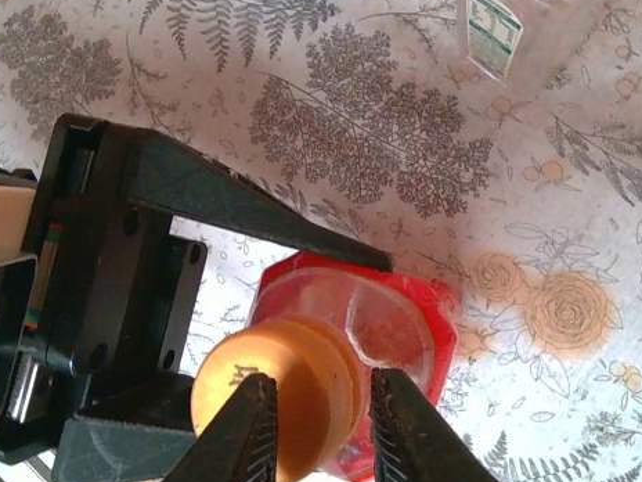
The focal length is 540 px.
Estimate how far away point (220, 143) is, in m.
0.356
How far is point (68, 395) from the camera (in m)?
0.160
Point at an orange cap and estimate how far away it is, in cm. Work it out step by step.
Location: (303, 353)
Edge pixels: (214, 349), (349, 434)
Apparent span = √((349 − 214)² + (434 − 349)²) = 160 px
Actual span ≈ 2.9 cm
Distance from the camera = focal length × actual span ÷ apparent span = 540 × 2.9 ÷ 160 = 9.8 cm
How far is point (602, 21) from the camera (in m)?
0.304
